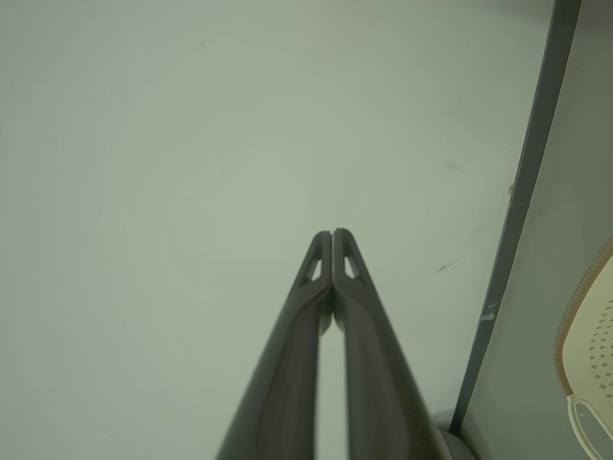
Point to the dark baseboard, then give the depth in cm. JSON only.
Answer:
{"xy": [522, 192], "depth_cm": 63.0}

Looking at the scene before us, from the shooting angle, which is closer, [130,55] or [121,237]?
[130,55]

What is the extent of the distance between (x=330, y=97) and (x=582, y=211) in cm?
47.0

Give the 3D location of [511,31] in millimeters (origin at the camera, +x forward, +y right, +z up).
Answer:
(470, 320, 310)

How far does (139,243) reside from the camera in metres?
0.626

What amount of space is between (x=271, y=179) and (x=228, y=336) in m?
0.435

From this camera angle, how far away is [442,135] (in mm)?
556

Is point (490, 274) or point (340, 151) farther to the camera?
point (490, 274)

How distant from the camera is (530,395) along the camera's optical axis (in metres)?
0.717

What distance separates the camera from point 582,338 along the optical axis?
1.343ft

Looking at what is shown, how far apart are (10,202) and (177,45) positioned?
0.409m

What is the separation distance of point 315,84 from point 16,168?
511 mm

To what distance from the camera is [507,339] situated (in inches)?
31.21

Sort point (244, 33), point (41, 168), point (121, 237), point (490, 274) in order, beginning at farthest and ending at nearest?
point (490, 274), point (121, 237), point (41, 168), point (244, 33)

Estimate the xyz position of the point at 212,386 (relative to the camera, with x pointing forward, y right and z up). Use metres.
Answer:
(0.902, -0.265, -0.444)

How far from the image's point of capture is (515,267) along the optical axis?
0.722 m

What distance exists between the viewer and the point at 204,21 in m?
0.441

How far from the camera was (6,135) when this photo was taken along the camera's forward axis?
0.492 meters
